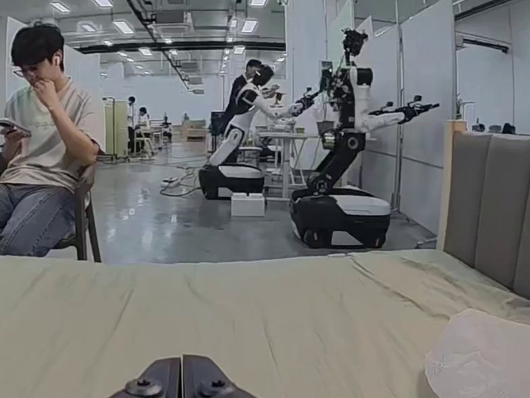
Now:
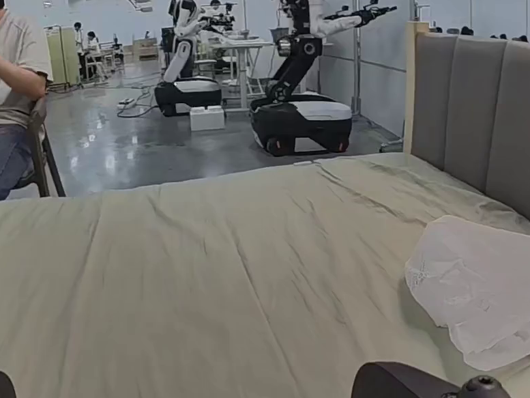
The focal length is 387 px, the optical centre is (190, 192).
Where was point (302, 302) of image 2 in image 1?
[322, 385]
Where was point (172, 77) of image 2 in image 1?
[218, 161]
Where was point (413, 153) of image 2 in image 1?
[445, 250]
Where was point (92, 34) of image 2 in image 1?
[144, 110]
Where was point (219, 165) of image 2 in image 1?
[254, 251]
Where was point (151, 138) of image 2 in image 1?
[191, 219]
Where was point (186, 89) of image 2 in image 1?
[230, 174]
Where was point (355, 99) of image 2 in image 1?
[394, 195]
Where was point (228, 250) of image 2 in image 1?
[255, 331]
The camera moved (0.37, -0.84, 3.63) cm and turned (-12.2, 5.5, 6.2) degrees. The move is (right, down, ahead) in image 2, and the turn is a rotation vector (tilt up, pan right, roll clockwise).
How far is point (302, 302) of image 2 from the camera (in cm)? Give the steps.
Match in image 1: (322, 385)
Lens distortion: too large to triangulate
Depth by eye ≈ 51.8 cm
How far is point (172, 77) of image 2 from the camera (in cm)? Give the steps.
Match in image 1: (218, 161)
Lens distortion: small
Without the rotation = (218, 161) rotated by (12.2, -5.5, -6.2) degrees = (173, 75)
Parallax in y = 75 - 77 = -2 px, too small to triangulate
Depth by eye ≈ 411.9 cm
